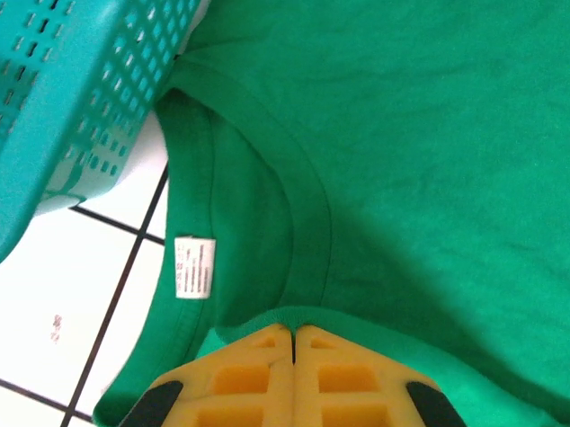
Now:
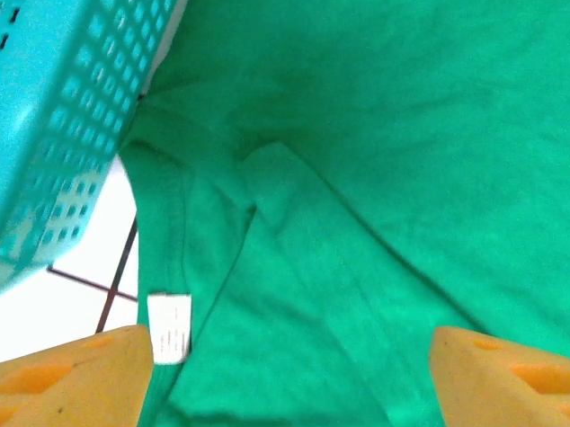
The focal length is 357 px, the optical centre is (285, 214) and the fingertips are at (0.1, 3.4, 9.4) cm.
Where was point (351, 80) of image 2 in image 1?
[372, 47]
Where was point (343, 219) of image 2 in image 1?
[360, 174]
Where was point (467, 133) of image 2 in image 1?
[478, 99]
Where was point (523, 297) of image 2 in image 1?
[530, 252]
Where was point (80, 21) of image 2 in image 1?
out of view
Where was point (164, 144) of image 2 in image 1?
[199, 93]
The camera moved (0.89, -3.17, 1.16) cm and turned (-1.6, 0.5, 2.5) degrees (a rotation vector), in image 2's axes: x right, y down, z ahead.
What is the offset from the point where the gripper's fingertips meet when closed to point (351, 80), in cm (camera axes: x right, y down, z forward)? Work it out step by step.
Match in image 1: (372, 47)
Lens distortion: small
Corrected for the turn = (372, 47) rotated by (1.6, -0.5, -2.5) degrees = (362, 31)
Disparity in y = 31 − 80 = -49 px
Pixels from centre = 31 − 214 = -183 px
Depth = (focal length × move down − pixels from centre × move ahead) / disparity = (357 × (-3.17) − (-183) × 1.16) / (-49) = (-1131.69 − (-212.28)) / (-49) = -919.41 / (-49) = 18.8 cm
Right of the camera = (x − centre x) × depth / focal length = (351 − 285) × 18.8 / 357 = 3.5 cm
Down from the camera = (y − centre y) × depth / focal length = (80 − 214) × 18.8 / 357 = -7.1 cm
Offset = (right, down, depth) − fingertips = (3.5, -7.1, 18.8) − (0.1, 3.4, 9.4) = (3.4, -10.5, 9.4) cm
Between the fingers? no
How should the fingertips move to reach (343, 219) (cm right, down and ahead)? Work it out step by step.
Match in image 1: (360, 174)
Lens distortion: small
Corrected for the turn = (360, 174) rotated by (1.6, -0.5, -2.5) degrees = (355, 161)
Disparity in y = 161 − 219 = -58 px
Pixels from centre = 161 − 214 = -53 px
Depth = (focal length × move down − pixels from centre × move ahead) / disparity = (357 × (-3.17) − (-53) × 1.16) / (-58) = (-1131.69 − (-61.48)) / (-58) = -1070.21 / (-58) = 18.5 cm
Right of the camera = (x − centre x) × depth / focal length = (343 − 285) × 18.5 / 357 = 3.0 cm
Down from the camera = (y − centre y) × depth / focal length = (219 − 214) × 18.5 / 357 = 0.3 cm
Offset = (right, down, depth) − fingertips = (3.0, 0.3, 18.5) − (0.1, 3.4, 9.4) = (2.9, -3.1, 9.1) cm
Between the fingers? no
